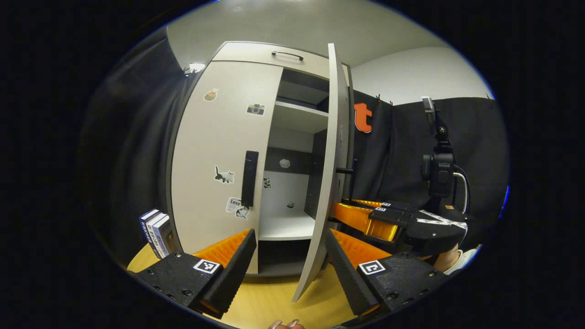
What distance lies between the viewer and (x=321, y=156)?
2.024 feet

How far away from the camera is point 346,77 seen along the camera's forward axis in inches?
17.11

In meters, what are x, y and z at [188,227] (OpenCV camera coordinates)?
(-0.285, 0.193, 0.298)

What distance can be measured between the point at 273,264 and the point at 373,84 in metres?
2.129

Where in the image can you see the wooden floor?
(274, 301)

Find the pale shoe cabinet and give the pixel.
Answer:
(247,53)

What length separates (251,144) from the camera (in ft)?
1.149

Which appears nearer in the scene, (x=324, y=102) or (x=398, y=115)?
(x=324, y=102)

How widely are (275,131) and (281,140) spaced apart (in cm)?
5.6

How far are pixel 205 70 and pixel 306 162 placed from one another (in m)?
0.640

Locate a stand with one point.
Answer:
[438,168]

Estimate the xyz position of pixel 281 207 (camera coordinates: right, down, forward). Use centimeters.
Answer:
(-5.3, 23.9, 71.2)

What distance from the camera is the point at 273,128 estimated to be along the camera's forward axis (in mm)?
686

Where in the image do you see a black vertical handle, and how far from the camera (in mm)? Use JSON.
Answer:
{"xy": [249, 178], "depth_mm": 319}

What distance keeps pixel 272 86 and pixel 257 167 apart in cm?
26.6

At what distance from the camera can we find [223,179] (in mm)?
331

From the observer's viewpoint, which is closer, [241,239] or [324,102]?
[241,239]

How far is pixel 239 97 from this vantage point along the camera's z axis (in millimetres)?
337

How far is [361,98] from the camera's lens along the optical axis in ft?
3.269

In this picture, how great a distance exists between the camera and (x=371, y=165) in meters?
1.005

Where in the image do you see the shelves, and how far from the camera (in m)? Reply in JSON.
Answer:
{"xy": [288, 226], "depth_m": 0.510}

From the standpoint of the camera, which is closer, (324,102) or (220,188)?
(220,188)
